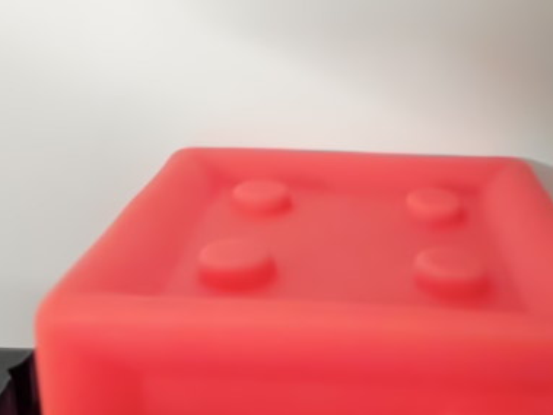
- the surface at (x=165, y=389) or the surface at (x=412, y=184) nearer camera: The surface at (x=165, y=389)
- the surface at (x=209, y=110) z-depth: 115 mm
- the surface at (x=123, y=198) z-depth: 121 mm
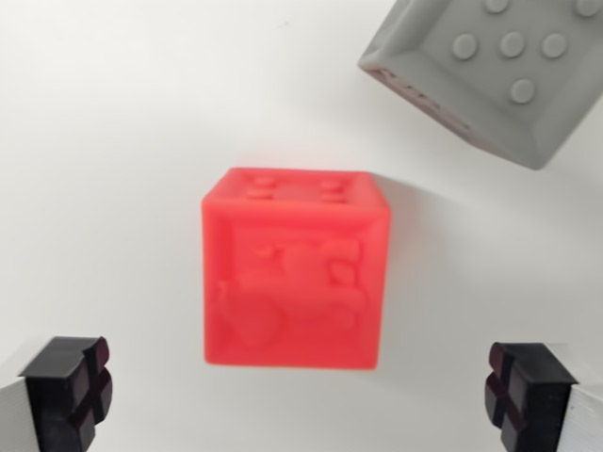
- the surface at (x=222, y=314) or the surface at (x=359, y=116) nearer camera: The surface at (x=222, y=314)
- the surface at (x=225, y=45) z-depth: 171 mm
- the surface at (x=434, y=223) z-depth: 191 mm
